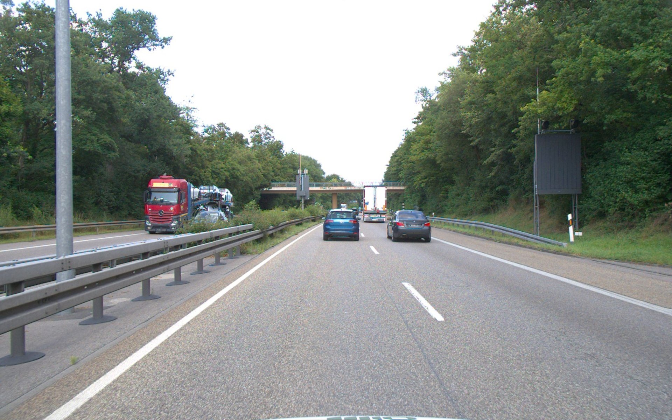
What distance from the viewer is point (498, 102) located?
119 feet

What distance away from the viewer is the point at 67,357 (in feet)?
20.1

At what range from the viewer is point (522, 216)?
3753 cm

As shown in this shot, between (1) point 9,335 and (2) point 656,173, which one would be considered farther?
(2) point 656,173

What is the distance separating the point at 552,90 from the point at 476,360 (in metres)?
25.4

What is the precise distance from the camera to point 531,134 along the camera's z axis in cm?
2883

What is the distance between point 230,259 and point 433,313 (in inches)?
462

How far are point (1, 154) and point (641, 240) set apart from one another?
33.8 meters

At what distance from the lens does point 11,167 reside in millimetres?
33761

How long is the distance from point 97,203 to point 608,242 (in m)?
41.3

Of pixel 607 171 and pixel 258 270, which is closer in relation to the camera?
pixel 258 270

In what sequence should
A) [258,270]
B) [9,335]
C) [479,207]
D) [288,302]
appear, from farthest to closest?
[479,207] → [258,270] → [288,302] → [9,335]

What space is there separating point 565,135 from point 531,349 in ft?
75.5

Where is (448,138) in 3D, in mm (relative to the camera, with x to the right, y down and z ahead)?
(9354, -5686, 49540)

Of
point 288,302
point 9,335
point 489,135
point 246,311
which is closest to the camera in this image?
point 9,335

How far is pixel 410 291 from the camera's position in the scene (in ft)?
35.8

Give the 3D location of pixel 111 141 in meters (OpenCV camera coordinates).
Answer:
(-16.95, -4.59, 41.56)

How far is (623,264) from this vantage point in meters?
16.4

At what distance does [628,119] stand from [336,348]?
20.5 m

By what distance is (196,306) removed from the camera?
9131 millimetres

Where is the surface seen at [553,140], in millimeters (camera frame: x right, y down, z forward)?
(10228, -3051, 27239)

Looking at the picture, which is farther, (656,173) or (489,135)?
(489,135)

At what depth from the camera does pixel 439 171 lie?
66.5 m
